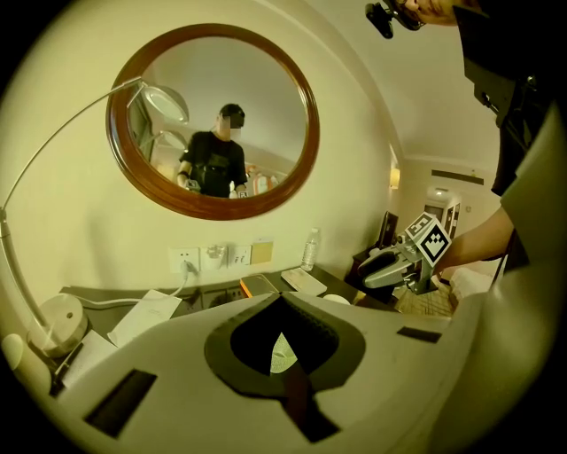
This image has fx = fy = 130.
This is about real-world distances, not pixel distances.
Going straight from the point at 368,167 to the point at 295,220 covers 1022 mm.
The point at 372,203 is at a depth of 1282 mm.
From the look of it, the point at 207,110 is 307 mm from the camera.
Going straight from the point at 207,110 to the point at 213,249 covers 432 mm.
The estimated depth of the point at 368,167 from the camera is 1060 mm.
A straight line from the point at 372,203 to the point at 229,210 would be 1477 mm long.
